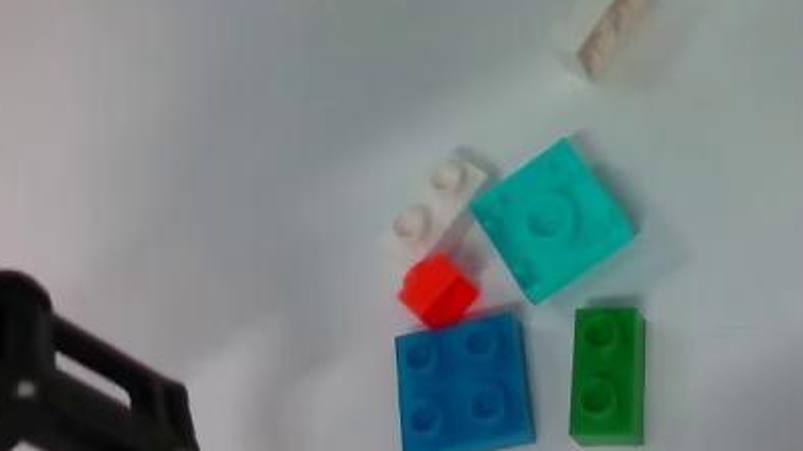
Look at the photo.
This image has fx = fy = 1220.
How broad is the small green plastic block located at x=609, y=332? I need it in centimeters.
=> about 1.7 centimeters
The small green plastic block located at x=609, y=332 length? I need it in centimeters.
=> about 3.2 centimeters
